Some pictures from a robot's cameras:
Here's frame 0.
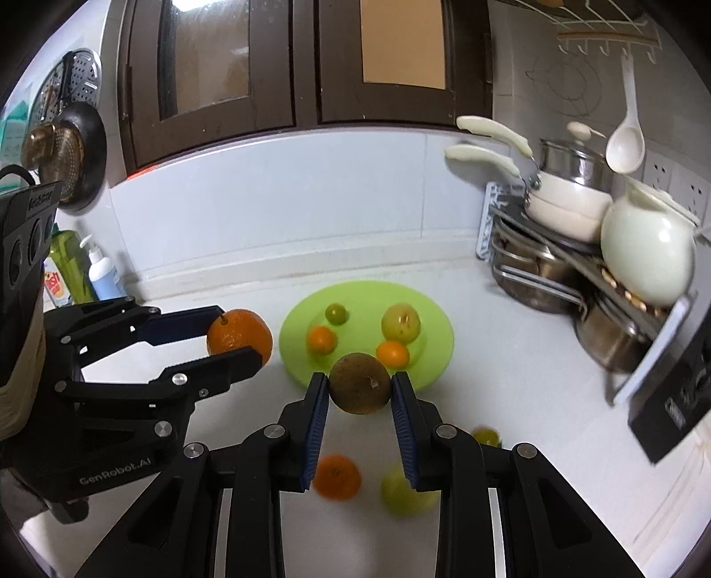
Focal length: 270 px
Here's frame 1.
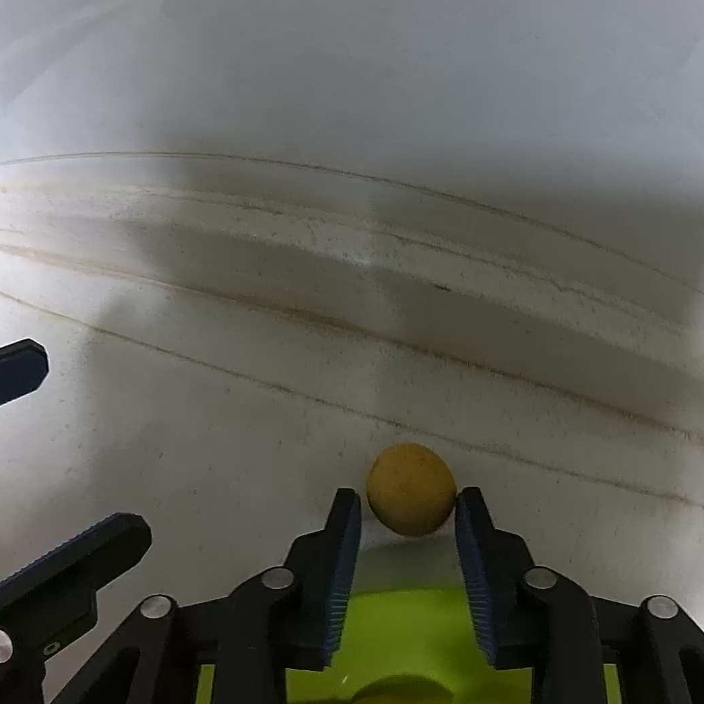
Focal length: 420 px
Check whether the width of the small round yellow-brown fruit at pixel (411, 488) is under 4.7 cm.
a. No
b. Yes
b. Yes

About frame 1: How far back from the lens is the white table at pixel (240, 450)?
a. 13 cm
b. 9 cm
a. 13 cm

